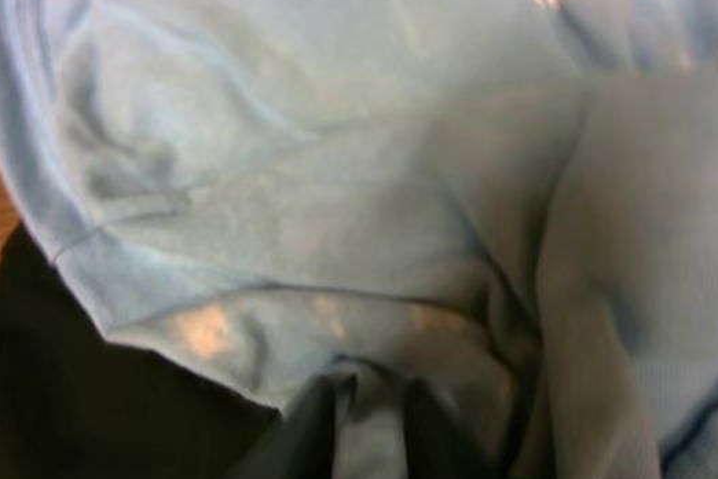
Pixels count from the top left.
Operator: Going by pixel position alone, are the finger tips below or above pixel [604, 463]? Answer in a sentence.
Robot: In the picture, the finger tips are above pixel [604, 463].
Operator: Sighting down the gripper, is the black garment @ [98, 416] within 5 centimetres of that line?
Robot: No.
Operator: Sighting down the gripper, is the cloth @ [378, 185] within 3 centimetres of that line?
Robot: No.
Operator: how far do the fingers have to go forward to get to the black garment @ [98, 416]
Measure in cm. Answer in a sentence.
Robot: The gripper's remaining advance to be level with the black garment @ [98, 416] is 2 centimetres.
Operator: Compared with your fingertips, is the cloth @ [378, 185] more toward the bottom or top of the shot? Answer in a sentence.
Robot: The cloth @ [378, 185] is closer to the top edge than the fingertips.
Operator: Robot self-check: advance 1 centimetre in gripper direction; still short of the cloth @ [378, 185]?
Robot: Yes.
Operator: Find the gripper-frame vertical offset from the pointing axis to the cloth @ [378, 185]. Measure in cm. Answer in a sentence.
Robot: The up/down move of the end effector in its own frame that lines it up with the cloth @ [378, 185] is 4 centimetres up.
